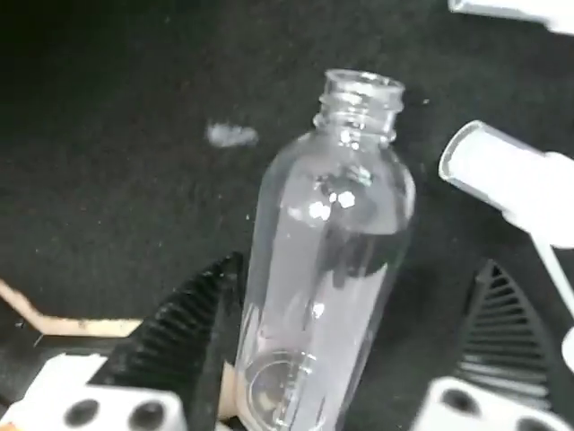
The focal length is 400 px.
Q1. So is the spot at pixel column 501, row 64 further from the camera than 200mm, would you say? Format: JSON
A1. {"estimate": false}

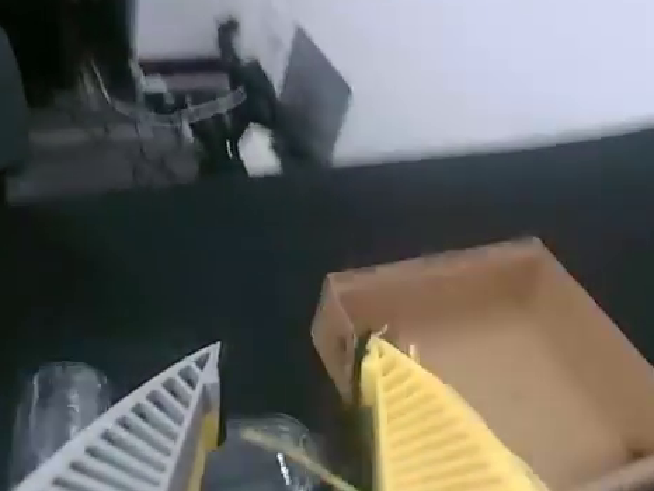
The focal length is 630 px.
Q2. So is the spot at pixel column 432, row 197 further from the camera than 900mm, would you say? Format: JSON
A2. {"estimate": false}

